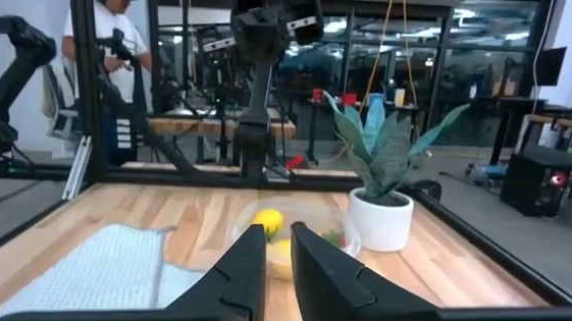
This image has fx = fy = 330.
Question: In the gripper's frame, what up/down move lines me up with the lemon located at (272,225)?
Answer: down by 176 millimetres

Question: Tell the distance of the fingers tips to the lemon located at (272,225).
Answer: 383 millimetres

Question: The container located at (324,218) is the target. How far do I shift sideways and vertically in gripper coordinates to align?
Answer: right by 100 millimetres and down by 183 millimetres

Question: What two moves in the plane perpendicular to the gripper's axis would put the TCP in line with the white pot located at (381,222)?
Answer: right by 177 millimetres and down by 172 millimetres

